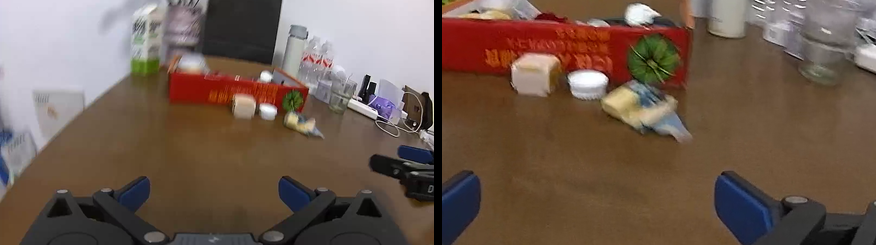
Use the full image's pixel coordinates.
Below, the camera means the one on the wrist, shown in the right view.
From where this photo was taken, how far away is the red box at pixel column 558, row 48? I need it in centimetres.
approximately 45.4 cm

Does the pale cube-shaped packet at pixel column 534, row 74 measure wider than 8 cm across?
no

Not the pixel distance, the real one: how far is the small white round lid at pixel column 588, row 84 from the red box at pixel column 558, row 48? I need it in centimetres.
approximately 5.9 cm

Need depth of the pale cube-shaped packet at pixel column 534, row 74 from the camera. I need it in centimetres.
approximately 42.6 cm

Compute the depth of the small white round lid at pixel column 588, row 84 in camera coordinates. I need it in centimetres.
approximately 42.7 cm

